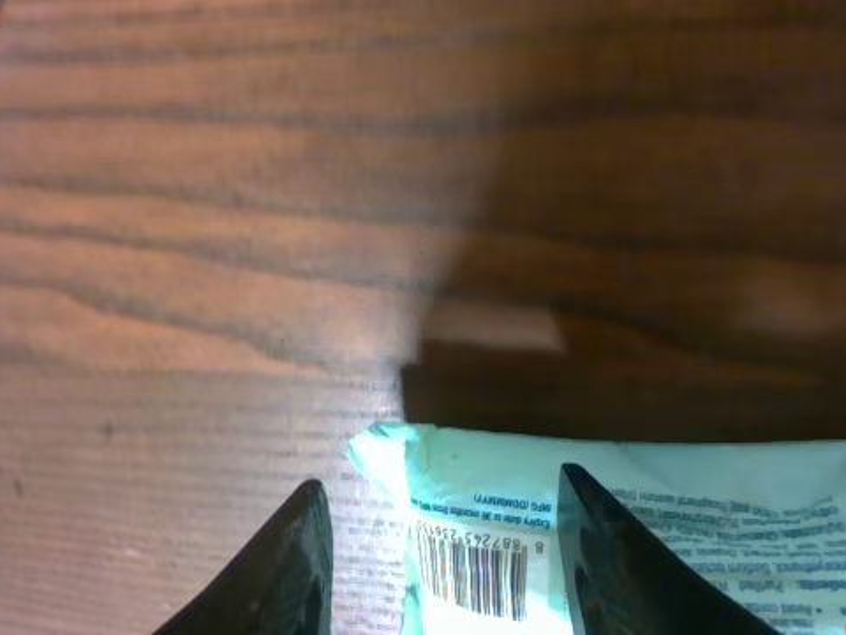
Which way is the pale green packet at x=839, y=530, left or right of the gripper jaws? right
